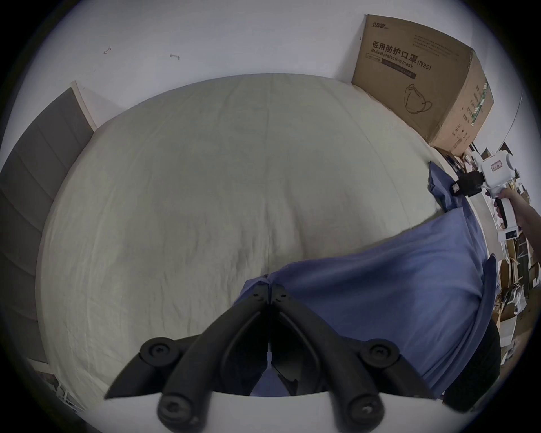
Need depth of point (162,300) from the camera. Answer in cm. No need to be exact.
Along the camera's viewing axis, point (162,300) is 13 centimetres out.
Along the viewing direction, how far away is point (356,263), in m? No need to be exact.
In this image, the depth of point (356,263) is roughly 0.15 metres.
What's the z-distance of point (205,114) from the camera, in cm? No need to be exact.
Seen from the camera, point (205,114) lies at a depth of 31 centimetres.
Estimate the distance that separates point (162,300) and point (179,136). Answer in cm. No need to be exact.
From point (162,300) to point (179,136) it is 30 centimetres.
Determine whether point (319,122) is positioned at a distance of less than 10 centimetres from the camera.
no
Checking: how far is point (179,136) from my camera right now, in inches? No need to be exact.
The estimated depth of point (179,136) from the camera is 10 inches.
